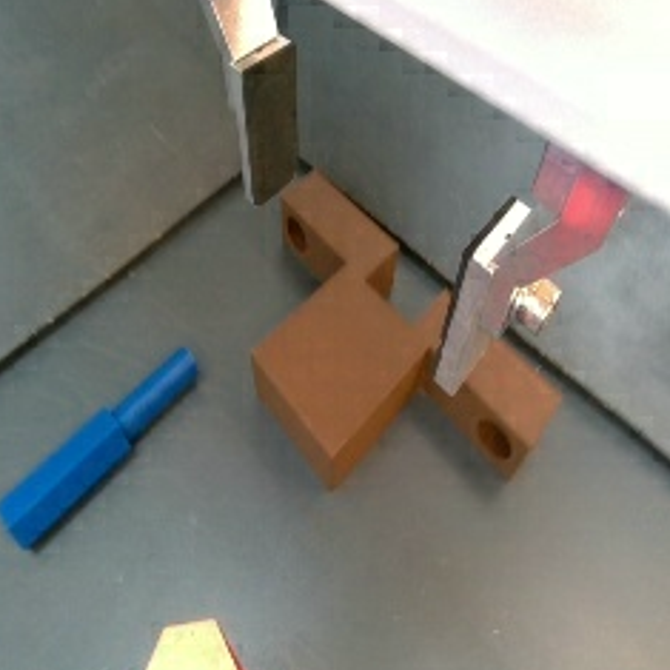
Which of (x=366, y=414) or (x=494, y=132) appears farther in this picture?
(x=494, y=132)

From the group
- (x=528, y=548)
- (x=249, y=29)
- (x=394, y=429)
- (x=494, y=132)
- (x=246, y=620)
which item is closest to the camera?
(x=249, y=29)

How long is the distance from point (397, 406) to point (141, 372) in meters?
0.145

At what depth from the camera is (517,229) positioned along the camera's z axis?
113mm

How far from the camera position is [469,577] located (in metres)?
0.207

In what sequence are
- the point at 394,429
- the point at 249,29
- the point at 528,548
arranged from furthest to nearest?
1. the point at 394,429
2. the point at 528,548
3. the point at 249,29

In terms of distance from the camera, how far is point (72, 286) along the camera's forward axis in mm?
262

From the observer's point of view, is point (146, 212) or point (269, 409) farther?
point (146, 212)

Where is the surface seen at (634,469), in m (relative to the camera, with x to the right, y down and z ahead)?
(0.159, 0.053, 0.237)

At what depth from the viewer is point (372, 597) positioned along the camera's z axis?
0.657 ft

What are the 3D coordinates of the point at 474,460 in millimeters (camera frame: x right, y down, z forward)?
(73, 50, 235)

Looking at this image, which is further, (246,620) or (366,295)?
(366,295)

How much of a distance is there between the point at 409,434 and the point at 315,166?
0.560 ft

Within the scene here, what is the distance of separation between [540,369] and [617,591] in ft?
0.311

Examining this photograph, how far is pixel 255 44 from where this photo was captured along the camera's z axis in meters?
0.155

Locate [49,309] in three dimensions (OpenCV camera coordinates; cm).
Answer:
(-16.6, -1.1, 25.5)

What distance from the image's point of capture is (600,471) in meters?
0.235

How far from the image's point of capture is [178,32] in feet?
0.970

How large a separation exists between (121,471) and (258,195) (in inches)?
5.16

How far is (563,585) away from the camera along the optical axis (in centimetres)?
20.7

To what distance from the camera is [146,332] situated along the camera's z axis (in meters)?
0.264

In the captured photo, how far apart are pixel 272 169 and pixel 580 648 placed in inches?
7.98

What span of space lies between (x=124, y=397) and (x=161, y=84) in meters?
0.156
